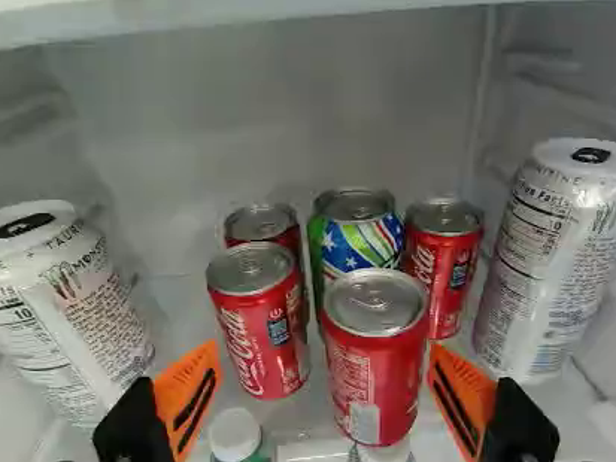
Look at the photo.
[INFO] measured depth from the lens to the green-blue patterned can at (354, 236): 8.8 in
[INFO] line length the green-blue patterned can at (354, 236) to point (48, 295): 6.3 in
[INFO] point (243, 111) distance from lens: 14.2 in
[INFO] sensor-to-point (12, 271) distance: 5.9 in
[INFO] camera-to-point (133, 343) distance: 7.8 in
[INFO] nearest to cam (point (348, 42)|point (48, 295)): point (48, 295)
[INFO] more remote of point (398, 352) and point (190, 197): point (190, 197)
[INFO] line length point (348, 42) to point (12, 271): 12.1 in
